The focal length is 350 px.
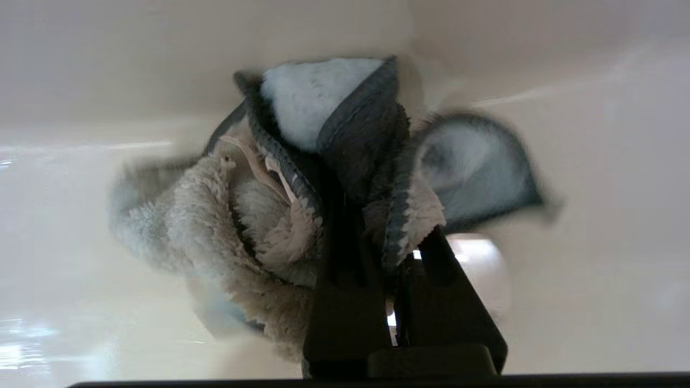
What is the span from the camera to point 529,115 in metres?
0.14

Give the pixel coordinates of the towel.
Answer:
(302, 177)

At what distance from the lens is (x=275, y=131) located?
0.13m

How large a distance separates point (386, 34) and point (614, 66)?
0.09 m

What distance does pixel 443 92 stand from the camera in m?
0.14

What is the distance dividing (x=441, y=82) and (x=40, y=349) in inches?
9.33

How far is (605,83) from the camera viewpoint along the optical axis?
0.427 feet

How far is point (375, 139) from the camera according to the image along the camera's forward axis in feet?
0.38

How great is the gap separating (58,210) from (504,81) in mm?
218

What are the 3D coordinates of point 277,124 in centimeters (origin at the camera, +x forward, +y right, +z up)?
(13.0, -2.5, 2.8)

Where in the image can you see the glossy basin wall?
[81,296]

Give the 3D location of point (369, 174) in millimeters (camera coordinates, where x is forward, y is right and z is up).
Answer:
(116, 8, 8)

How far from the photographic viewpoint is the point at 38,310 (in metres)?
0.18

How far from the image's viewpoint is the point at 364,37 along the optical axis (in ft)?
0.46

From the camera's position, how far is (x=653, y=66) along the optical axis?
0.12 metres
